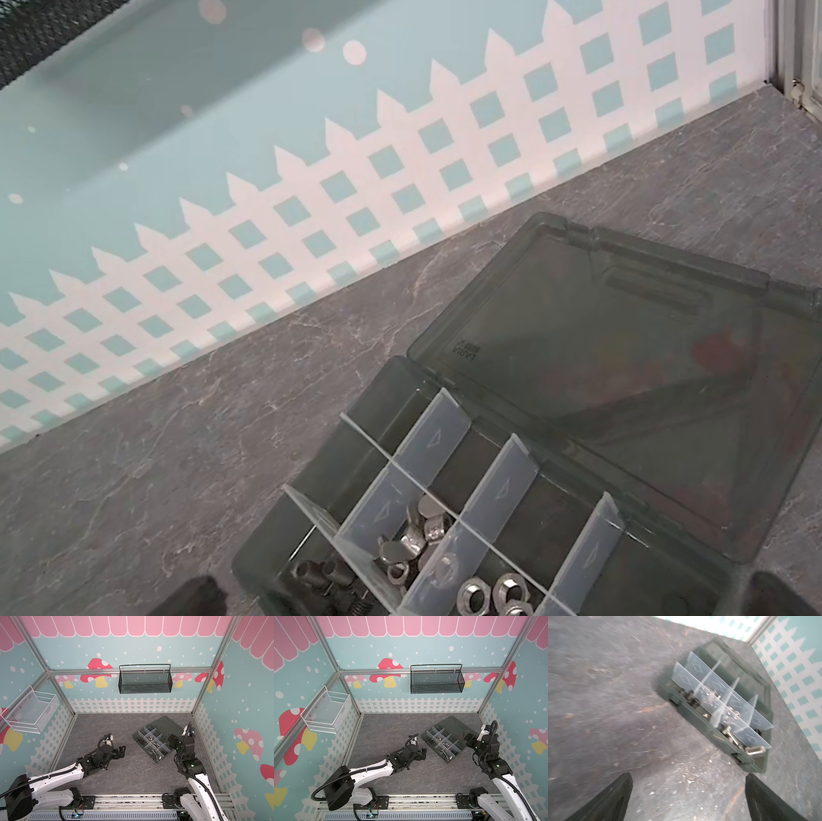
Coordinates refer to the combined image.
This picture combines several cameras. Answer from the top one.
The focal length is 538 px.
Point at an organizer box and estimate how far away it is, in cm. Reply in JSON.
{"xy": [649, 595], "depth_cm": 32.6}
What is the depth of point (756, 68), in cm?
57.2
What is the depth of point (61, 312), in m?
0.64
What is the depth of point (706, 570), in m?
0.32
